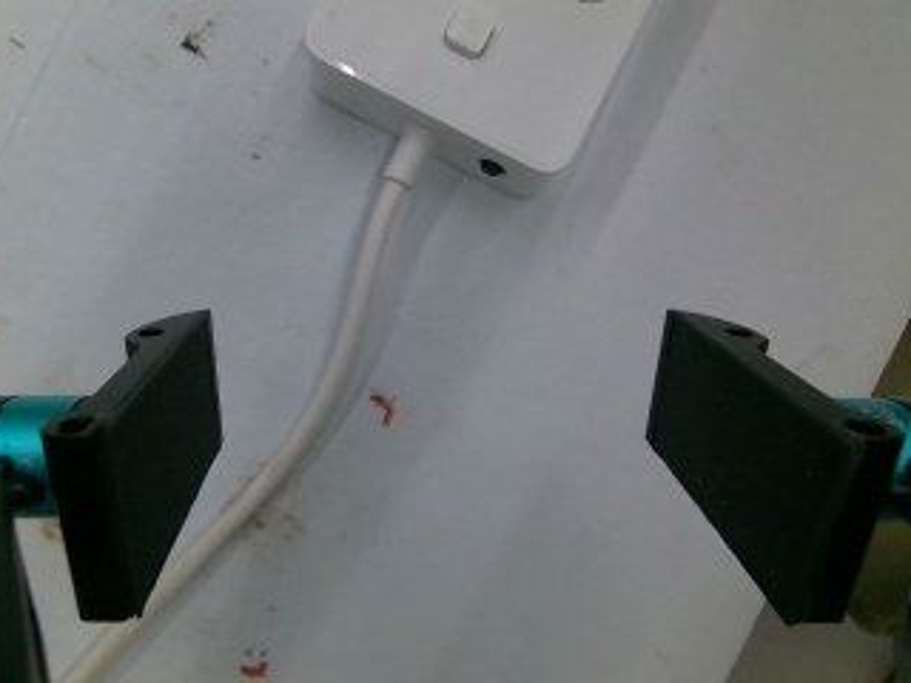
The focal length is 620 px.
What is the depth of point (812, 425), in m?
0.071
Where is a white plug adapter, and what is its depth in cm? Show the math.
Pixel: (485, 69)
Edge pixels: (328, 98), (602, 98)
Apparent size = 602 - 328 = 274 px
Real size ≈ 8.3 cm
Distance from the camera = focal length * real size / apparent size = 620 * 8.3 / 274 = 18.8 cm
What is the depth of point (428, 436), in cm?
20.5
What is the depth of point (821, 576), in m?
0.071
